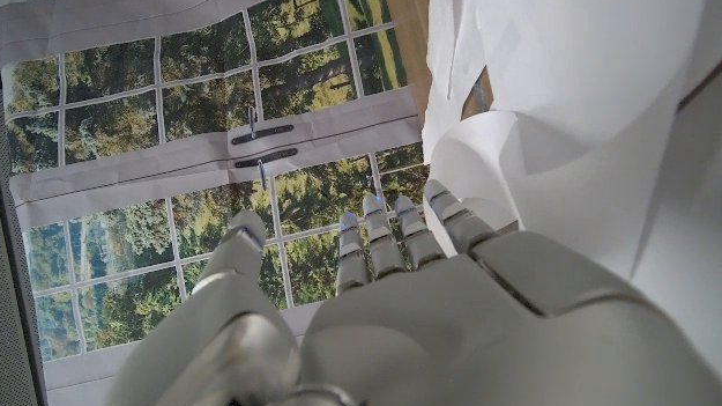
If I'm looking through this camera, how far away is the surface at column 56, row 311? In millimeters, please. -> ~462 millimeters
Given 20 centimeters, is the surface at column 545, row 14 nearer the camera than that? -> yes
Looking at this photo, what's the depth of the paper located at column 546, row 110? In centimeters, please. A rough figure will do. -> ~14 centimeters
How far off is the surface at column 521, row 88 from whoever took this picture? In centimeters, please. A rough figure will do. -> ~16 centimeters
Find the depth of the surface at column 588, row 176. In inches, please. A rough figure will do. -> ~3 inches
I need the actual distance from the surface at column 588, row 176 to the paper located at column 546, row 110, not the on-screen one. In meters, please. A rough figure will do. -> ~0.08 meters
